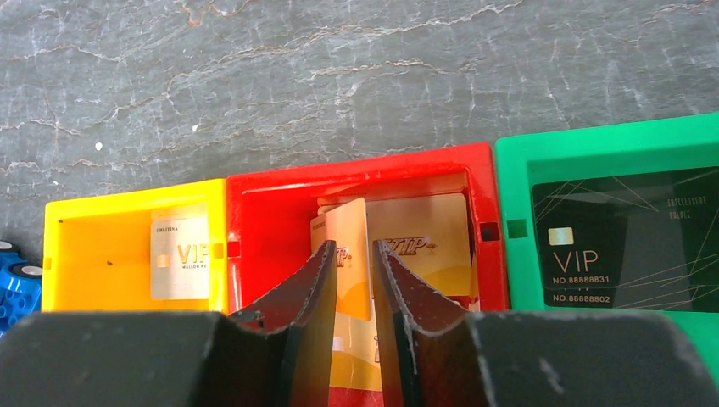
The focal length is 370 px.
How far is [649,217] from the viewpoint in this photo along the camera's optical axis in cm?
17.5

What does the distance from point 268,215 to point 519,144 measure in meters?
0.120

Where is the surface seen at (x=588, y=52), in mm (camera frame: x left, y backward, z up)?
(-132, -208, 87)

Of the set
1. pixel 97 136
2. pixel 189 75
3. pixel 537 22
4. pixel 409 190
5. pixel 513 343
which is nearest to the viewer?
pixel 513 343

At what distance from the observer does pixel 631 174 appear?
179 mm

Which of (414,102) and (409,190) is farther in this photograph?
(414,102)

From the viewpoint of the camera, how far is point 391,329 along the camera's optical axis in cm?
7.7

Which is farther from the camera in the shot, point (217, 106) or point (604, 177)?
point (217, 106)

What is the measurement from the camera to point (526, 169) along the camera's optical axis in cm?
13.8

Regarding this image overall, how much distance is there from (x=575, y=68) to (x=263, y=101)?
0.202 m

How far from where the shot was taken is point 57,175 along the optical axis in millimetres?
318

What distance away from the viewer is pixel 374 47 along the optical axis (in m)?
0.246

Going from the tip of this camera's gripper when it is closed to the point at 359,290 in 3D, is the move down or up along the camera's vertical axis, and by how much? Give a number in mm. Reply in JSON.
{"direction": "down", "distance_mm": 20}

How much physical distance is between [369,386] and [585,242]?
5.67 inches

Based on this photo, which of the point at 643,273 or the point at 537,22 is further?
the point at 537,22

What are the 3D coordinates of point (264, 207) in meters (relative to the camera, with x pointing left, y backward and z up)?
(0.046, -0.183, -0.001)

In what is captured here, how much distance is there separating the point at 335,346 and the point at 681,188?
200mm

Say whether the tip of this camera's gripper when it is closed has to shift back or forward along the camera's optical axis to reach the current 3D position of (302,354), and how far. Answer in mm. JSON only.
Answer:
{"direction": "back", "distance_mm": 88}

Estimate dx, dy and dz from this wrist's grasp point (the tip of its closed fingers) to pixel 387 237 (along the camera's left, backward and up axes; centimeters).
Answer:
(-1.8, -6.2, -0.2)

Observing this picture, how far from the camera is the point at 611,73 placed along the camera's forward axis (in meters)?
0.203

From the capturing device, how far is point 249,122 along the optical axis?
0.267 metres

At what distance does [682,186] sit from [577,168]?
6.2 centimetres

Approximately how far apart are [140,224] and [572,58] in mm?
282

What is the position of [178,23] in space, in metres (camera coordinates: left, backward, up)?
(0.147, -0.297, 0.149)

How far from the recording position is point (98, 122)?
1.019 ft

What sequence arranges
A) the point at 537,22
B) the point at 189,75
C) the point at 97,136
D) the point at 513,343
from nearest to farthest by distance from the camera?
the point at 513,343
the point at 537,22
the point at 189,75
the point at 97,136

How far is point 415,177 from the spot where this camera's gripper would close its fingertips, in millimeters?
39
